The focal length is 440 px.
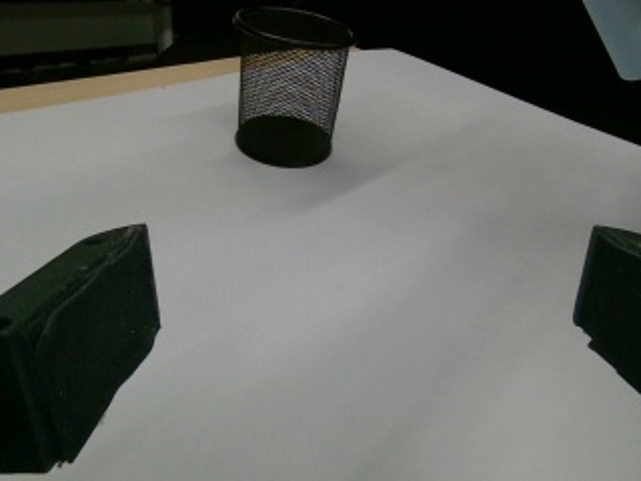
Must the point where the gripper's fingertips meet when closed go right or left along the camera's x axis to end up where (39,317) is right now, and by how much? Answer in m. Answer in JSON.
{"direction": "left", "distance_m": 0.053}

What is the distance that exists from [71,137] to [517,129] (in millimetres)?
452

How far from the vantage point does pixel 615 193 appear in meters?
0.406

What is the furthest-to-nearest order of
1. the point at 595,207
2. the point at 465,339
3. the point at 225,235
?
the point at 595,207 > the point at 225,235 > the point at 465,339

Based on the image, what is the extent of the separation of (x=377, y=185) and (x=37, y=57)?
1975 mm

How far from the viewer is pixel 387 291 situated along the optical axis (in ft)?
0.848

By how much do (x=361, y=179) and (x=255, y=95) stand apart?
105 mm

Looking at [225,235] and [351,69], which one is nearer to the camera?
[225,235]

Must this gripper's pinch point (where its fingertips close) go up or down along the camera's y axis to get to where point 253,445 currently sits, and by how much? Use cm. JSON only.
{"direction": "down", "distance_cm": 8.2}

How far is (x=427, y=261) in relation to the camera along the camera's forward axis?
28.6 cm

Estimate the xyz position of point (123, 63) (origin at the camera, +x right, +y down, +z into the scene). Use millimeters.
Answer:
(-900, -812, 2016)

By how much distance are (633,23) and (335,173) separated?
214 mm

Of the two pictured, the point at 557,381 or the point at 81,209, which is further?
the point at 81,209

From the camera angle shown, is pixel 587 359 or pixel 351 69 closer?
pixel 587 359

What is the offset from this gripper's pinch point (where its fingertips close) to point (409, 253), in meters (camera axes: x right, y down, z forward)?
(0.045, 0.007, 0.178)

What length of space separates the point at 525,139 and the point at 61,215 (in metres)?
0.448

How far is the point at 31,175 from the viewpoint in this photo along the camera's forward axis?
0.298 m

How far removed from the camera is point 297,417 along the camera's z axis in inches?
7.49

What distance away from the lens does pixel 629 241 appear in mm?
79

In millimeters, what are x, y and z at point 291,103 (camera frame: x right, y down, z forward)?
(-21, -100, 317)

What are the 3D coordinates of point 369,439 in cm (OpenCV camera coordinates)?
(2.1, 8.6, 18.6)

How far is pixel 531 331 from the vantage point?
0.815ft

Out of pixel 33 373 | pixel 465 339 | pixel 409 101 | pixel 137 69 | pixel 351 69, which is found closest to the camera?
pixel 33 373

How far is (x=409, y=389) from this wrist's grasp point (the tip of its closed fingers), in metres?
0.123

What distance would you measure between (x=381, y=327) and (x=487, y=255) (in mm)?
112

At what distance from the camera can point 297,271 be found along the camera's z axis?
0.261 meters

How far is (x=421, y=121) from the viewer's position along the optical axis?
47.0 cm
